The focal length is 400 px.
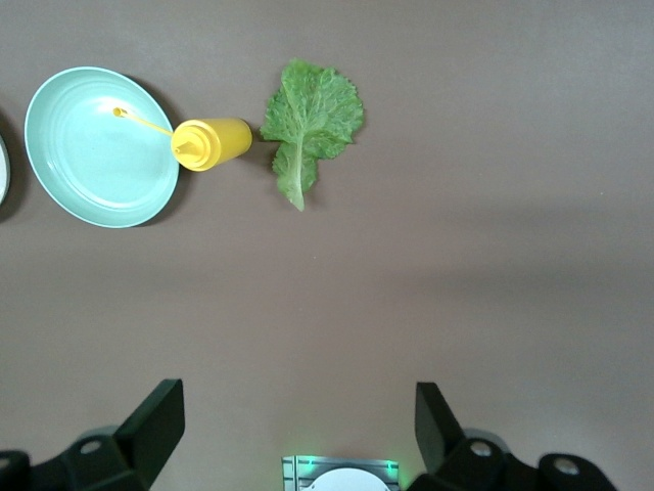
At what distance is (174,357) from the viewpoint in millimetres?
620

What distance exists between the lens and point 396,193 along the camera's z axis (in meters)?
0.517

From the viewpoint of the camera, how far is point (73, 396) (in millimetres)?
656

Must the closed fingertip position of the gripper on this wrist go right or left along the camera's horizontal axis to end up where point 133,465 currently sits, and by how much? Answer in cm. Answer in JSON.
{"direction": "left", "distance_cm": 4.6}

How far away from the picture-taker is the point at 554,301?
0.550m

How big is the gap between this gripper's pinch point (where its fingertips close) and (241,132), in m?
0.367

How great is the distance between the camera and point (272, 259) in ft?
1.828

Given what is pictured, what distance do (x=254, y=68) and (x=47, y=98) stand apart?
26.1 cm

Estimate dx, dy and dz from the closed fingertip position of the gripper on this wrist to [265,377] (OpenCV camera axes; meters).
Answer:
(-0.091, 0.146, 0.458)

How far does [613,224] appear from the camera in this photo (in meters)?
0.511

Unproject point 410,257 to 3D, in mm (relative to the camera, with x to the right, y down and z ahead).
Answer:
(110, 14, 543)

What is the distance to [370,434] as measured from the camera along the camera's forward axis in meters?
0.644

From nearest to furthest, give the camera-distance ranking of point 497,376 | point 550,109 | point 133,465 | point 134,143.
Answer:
1. point 133,465
2. point 550,109
3. point 134,143
4. point 497,376

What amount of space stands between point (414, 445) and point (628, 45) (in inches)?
24.52

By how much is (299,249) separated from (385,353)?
8.09 inches

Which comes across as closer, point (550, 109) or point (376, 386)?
point (550, 109)

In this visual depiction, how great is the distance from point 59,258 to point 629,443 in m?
0.918

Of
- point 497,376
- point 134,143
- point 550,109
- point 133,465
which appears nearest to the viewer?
point 133,465

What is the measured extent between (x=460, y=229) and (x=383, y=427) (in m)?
0.345

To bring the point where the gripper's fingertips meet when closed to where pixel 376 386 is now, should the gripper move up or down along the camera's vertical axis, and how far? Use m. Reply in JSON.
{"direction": "down", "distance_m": 0.156}

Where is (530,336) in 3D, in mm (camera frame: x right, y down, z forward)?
(292, 129, 570)

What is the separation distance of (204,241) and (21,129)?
0.913 ft

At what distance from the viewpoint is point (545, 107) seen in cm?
47.3

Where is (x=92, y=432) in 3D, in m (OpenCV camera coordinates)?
(-0.410, 0.319, 0.676)

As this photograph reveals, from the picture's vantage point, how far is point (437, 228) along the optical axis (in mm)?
528

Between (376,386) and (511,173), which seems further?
(376,386)
